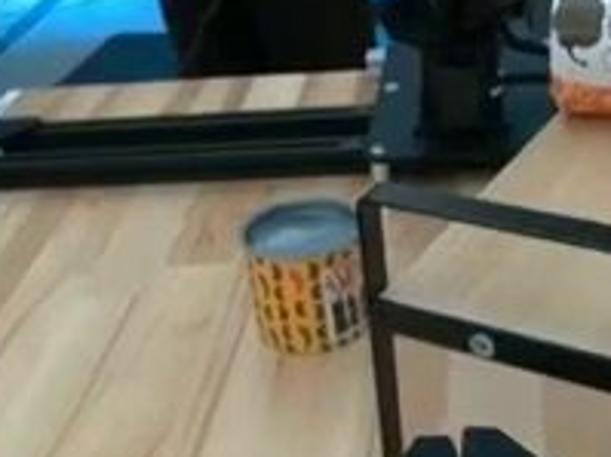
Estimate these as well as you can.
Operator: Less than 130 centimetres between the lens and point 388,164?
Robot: Yes
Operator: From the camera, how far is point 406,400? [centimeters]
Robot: Around 32.6 centimetres
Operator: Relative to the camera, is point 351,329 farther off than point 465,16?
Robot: No
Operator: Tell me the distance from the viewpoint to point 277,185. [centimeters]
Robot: Around 67.2 centimetres
